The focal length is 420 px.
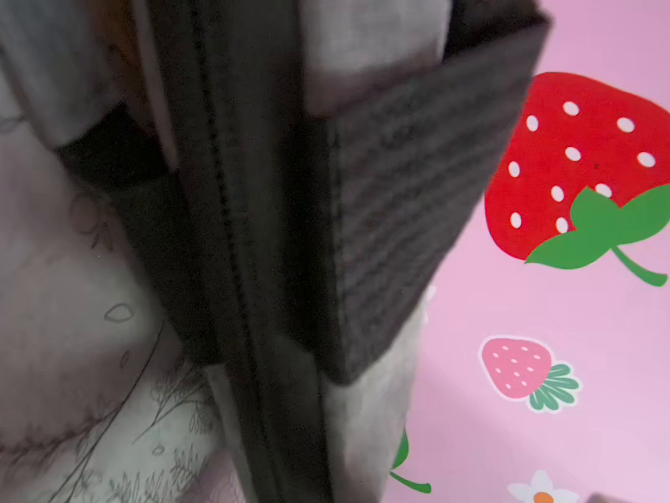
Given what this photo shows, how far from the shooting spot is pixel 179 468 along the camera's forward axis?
0.118 meters

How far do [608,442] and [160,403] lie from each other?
0.527 meters

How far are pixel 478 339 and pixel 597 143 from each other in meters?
0.215

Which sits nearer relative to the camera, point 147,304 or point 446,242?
point 446,242

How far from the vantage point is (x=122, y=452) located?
0.092 m

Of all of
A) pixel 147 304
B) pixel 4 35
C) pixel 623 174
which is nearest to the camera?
pixel 4 35

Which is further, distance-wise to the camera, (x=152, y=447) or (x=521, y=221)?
(x=521, y=221)

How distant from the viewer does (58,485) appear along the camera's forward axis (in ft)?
0.240

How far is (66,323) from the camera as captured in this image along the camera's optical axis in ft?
0.240

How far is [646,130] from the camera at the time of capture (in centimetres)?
48.8

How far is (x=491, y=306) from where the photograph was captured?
522 millimetres

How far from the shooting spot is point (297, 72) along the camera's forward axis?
0.173 ft

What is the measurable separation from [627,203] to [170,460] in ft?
1.657

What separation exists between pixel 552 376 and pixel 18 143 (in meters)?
0.546

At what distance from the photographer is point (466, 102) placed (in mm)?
67

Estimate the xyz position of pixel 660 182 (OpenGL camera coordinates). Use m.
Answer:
(0.293, 0.055, -0.484)

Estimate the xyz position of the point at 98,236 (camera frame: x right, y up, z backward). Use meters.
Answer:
(-0.049, 0.003, -0.079)
